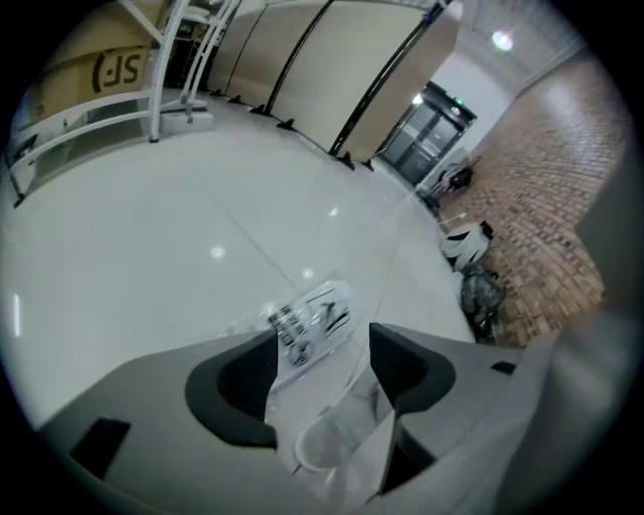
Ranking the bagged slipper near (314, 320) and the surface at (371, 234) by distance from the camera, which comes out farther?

The surface at (371, 234) is further.

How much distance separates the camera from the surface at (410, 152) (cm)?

I'd estimate 377.3 cm.

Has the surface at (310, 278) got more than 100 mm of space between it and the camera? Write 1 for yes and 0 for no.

1

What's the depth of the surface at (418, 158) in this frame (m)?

The surface at (418, 158) sits about 3.745 m away.

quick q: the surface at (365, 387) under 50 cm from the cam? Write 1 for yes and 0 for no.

1

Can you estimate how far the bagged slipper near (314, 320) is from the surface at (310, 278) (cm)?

Roughly 10.2 cm.

